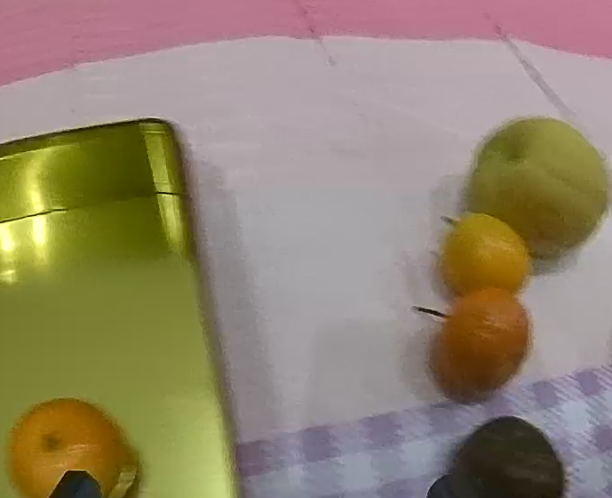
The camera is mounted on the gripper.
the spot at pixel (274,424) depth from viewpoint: 19cm
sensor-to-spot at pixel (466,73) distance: 34cm
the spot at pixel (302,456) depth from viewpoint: 19cm
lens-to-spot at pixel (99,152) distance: 22cm
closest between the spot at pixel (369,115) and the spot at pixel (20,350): The spot at pixel (20,350)
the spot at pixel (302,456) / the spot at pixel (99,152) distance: 15cm
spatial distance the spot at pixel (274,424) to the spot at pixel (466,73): 26cm
